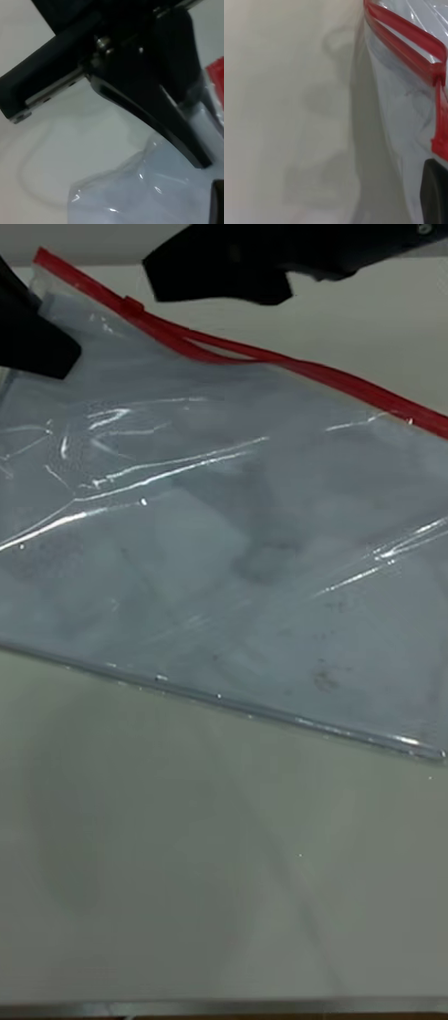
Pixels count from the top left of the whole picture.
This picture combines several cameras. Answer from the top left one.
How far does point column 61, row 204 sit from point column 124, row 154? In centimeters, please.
6.9
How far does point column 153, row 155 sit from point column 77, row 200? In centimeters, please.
7.5
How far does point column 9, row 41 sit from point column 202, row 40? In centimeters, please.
26.7
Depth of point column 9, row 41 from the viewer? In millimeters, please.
519
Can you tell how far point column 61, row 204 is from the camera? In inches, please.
13.1
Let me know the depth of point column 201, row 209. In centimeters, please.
27.8
